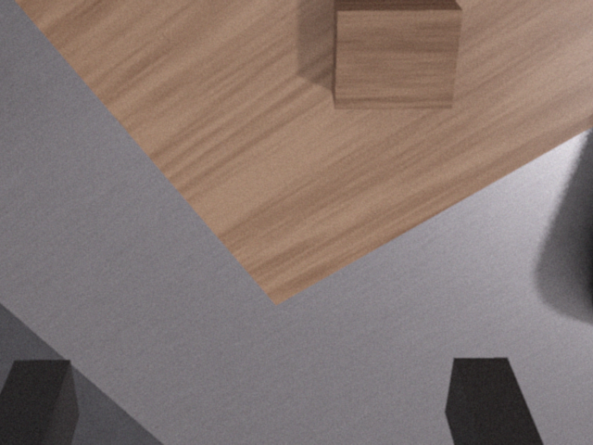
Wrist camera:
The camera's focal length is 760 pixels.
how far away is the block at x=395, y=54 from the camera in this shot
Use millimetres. ~313 millimetres.
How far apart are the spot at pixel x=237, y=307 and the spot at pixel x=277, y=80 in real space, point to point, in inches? ~5.0 inches.
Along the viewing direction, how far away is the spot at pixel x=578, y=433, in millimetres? ~456 millimetres.
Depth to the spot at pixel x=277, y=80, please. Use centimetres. ~34.0 centimetres.
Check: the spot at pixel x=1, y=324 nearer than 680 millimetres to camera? No.
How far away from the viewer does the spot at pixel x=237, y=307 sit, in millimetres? ~404 millimetres.
